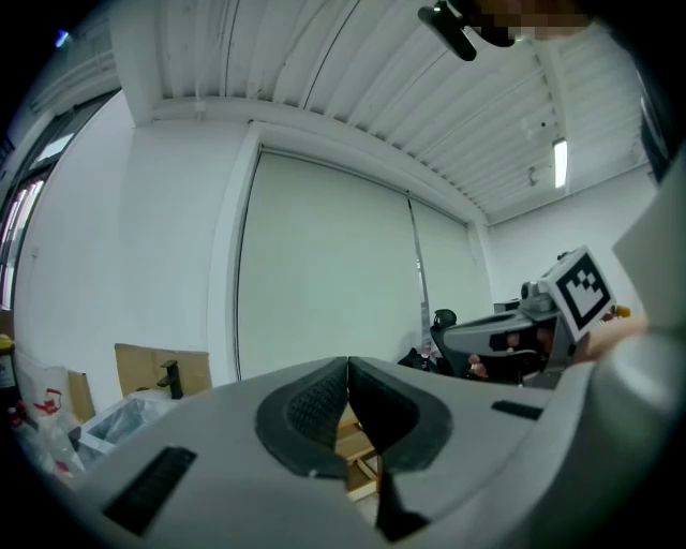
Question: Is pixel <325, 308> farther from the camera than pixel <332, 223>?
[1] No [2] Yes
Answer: [1] No

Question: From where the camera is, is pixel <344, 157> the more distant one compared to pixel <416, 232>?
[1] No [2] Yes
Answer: [1] No

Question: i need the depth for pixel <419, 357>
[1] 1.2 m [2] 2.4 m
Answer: [1] 1.2 m

